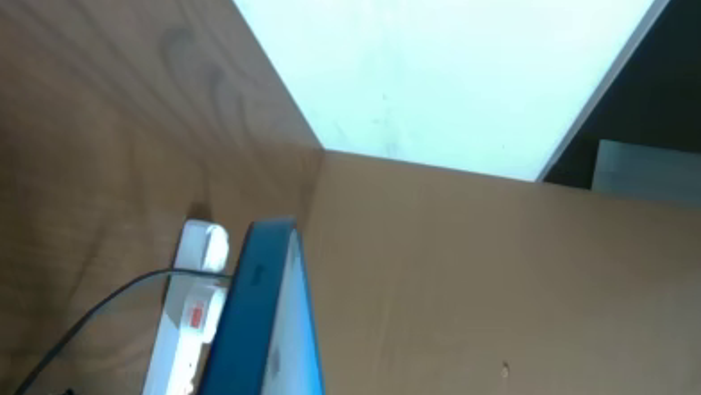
Where along the depth axis is the spot at pixel 396,67, counting from the camera? (in m) Number only.
0.647
Give me the depth of the spot at pixel 417,197. (in m) Number only.
0.953
distance from camera to the spot at pixel 295,184? (in m) Number only.
0.890
